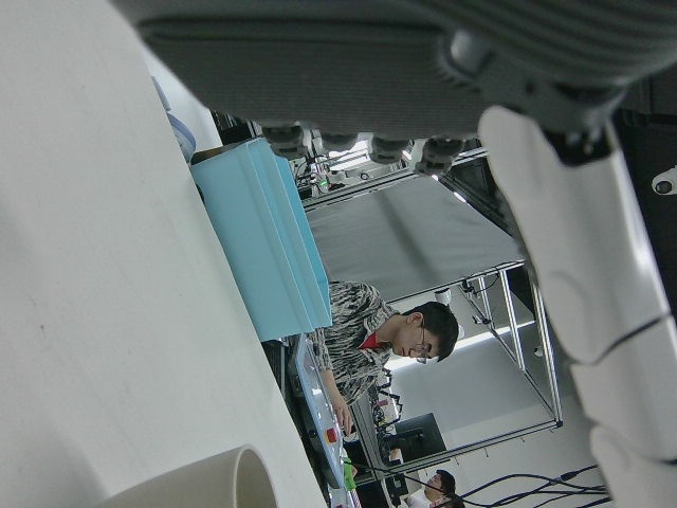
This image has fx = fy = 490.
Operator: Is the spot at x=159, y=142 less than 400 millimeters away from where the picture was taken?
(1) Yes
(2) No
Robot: 2
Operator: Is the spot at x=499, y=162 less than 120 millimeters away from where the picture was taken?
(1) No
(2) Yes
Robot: 2
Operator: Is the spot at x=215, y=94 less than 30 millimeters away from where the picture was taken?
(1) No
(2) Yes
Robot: 1
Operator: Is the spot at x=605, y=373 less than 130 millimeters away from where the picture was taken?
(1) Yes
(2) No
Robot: 1
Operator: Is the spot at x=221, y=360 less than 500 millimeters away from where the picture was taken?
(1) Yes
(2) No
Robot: 2
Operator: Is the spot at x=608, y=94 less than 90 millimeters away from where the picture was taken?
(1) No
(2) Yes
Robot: 2
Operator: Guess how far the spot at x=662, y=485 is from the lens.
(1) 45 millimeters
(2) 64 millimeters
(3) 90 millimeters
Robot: 3
